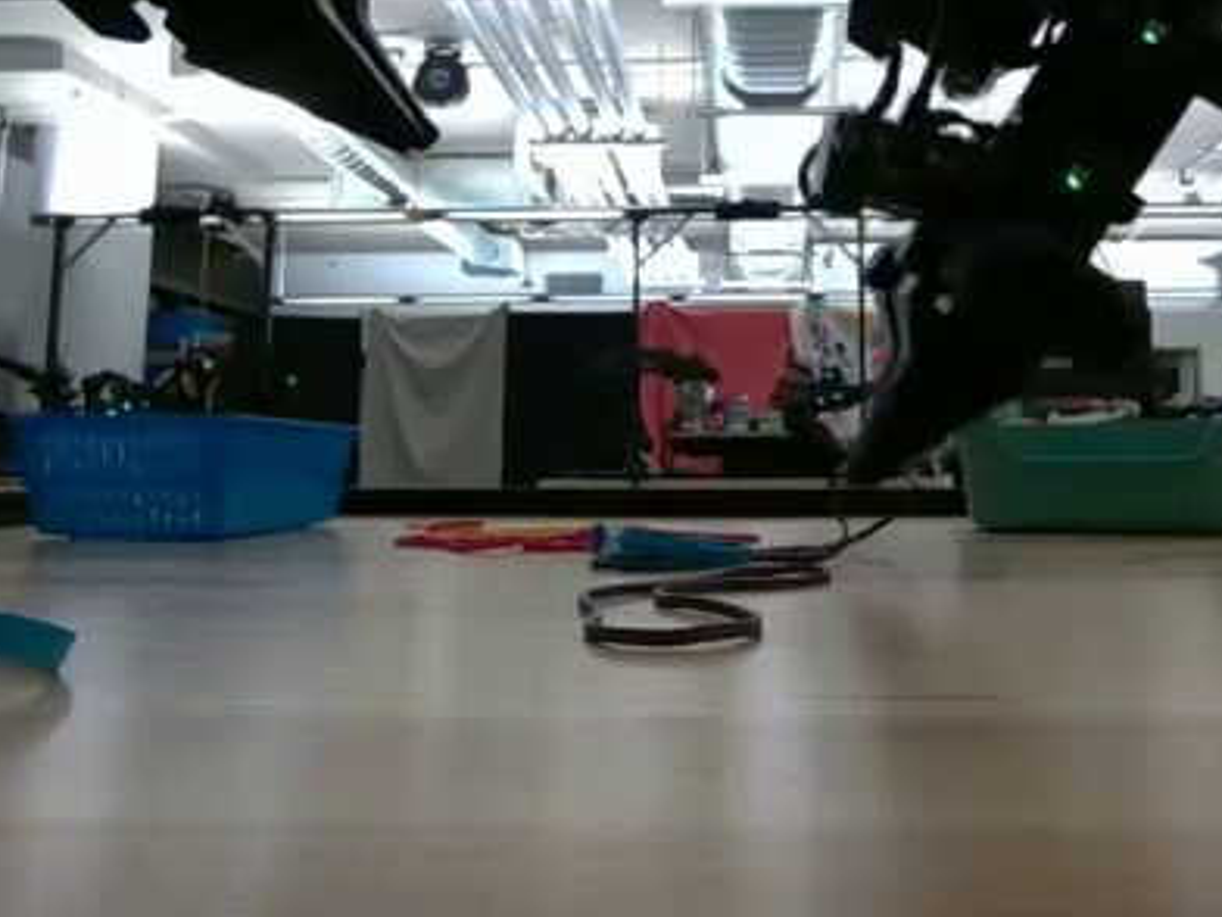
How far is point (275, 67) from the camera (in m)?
0.363
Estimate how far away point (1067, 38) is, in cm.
38.3
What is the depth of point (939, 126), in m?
0.351
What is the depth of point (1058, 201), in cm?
36.8
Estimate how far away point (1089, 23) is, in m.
0.377
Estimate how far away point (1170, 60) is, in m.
0.368
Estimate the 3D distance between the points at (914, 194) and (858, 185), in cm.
2.1
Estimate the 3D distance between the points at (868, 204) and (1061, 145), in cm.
7.8
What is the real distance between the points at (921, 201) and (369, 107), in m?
0.206
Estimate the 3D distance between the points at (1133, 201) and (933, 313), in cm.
8.8
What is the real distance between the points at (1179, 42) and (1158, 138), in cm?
3.4
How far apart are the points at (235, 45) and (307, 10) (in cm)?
2.7
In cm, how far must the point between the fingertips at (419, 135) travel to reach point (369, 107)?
2.6
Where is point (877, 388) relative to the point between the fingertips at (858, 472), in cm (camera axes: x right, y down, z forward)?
0.8, -3.3, 0.2
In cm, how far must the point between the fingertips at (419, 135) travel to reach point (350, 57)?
4.1
